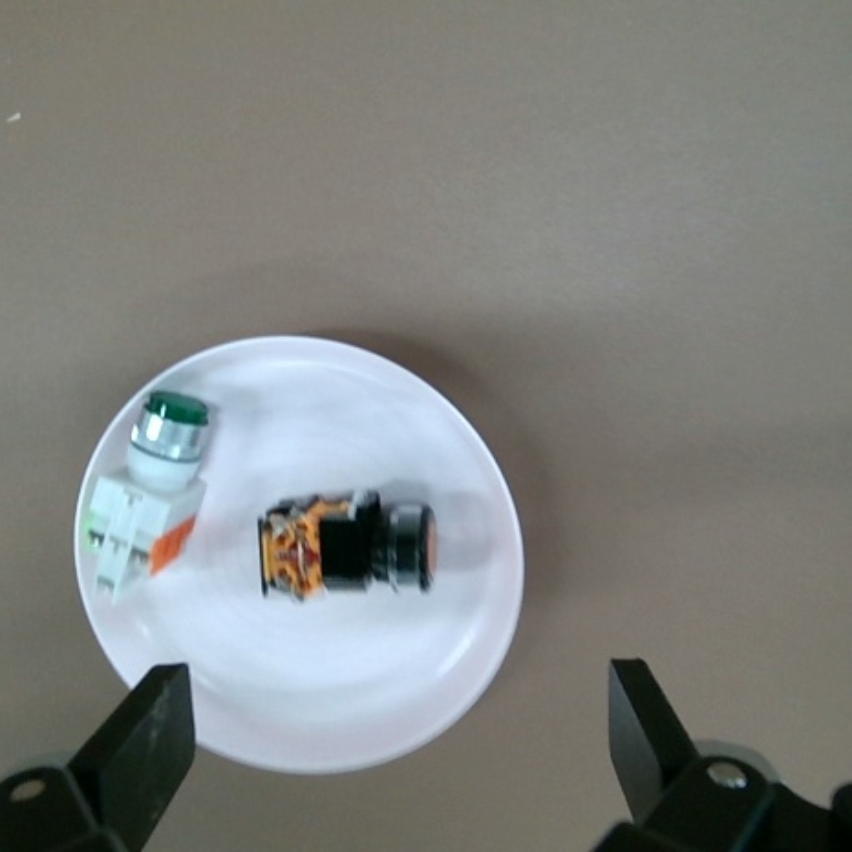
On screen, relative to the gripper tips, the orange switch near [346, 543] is higher.
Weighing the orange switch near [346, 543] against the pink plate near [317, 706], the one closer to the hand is the orange switch.
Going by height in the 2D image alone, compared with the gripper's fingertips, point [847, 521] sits higher.
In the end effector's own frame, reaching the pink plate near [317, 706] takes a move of 0.045 m left, 0.085 m down and 0.138 m forward.
